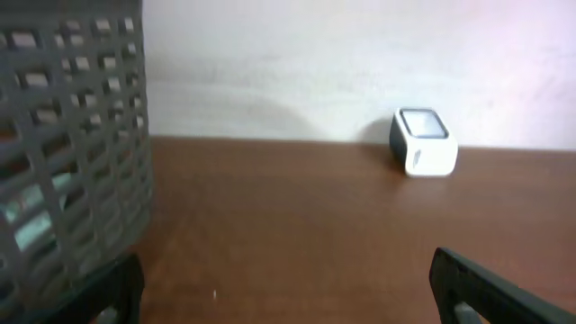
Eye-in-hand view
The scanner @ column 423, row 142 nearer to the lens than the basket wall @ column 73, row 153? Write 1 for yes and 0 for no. 0
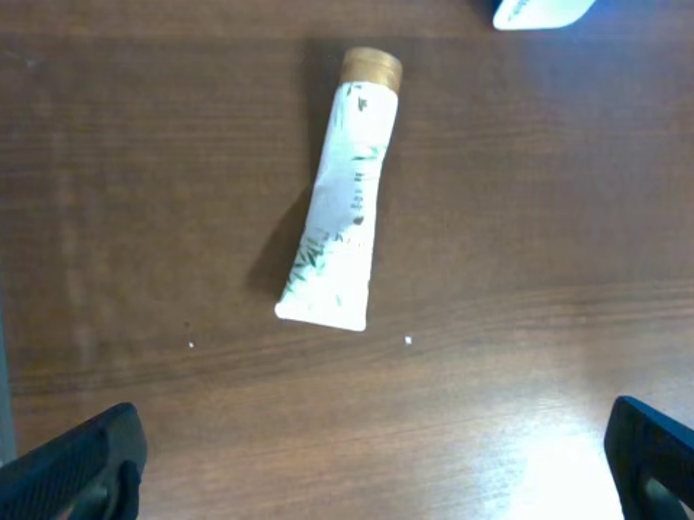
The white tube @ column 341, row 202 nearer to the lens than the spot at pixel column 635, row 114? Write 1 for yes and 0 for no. 1
